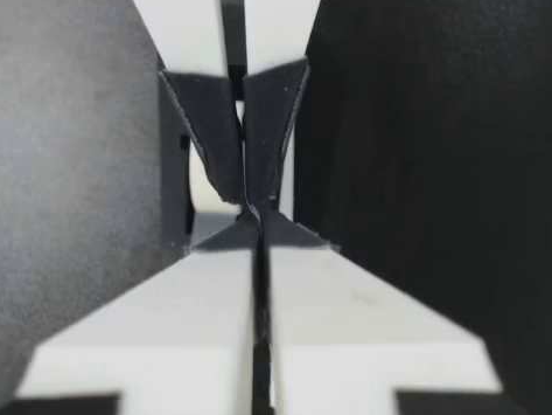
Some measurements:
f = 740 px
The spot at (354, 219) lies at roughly 14.7 inches from the camera.
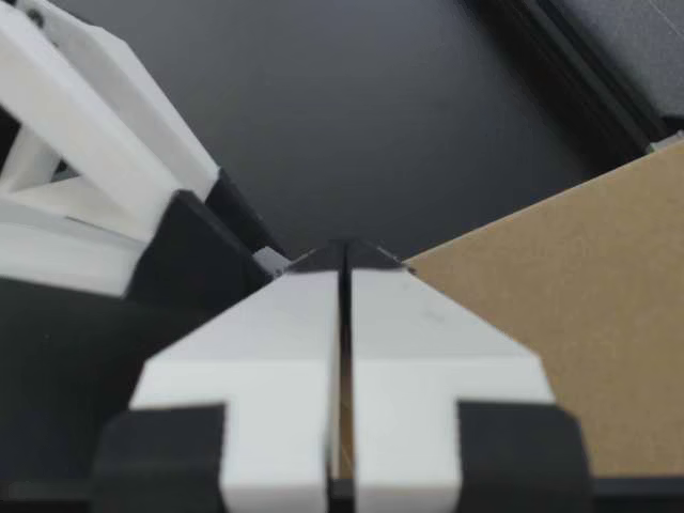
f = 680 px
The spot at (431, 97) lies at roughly 11.5 inches from the camera.
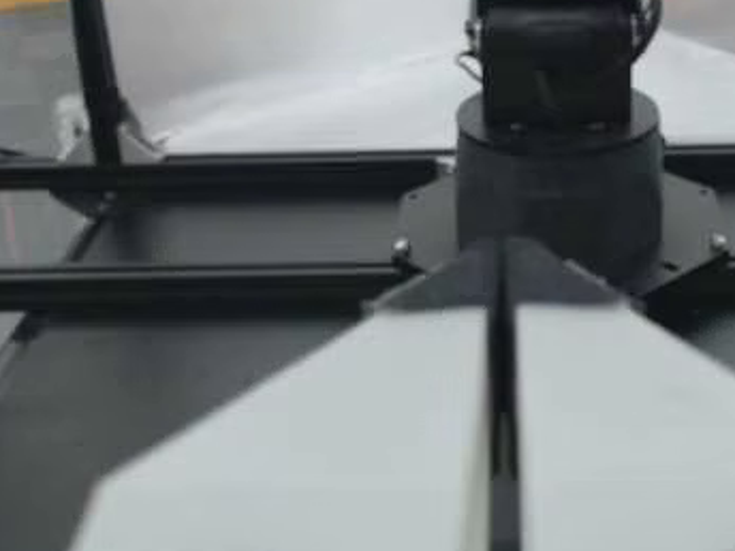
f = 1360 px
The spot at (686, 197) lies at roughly 32.5 inches from the camera.
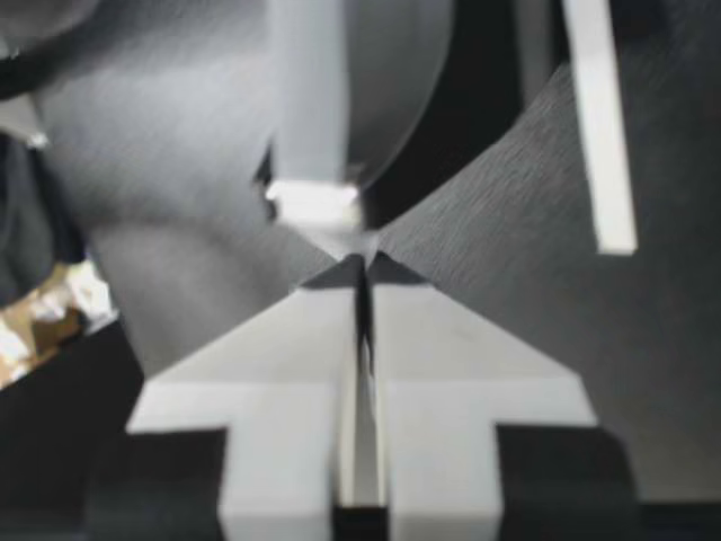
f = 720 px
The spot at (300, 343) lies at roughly 3.1 inches from the camera.
